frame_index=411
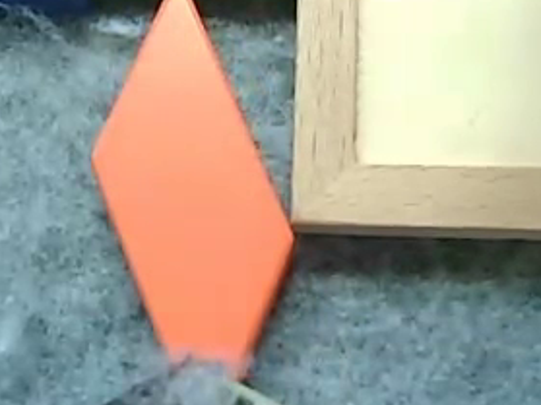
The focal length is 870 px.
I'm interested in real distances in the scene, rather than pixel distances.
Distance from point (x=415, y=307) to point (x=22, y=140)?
7.0 centimeters
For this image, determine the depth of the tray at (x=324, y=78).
13.7 centimeters
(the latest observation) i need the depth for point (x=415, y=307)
13.7 centimeters
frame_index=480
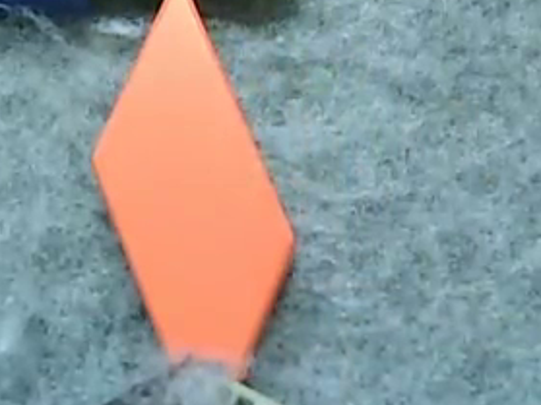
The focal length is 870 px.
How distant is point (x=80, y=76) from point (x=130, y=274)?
3.5 centimeters
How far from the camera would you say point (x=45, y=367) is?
13.7 centimeters
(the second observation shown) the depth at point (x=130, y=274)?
14.0 centimeters
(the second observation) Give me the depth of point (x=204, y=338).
12.8 centimeters
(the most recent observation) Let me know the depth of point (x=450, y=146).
14.3 centimeters
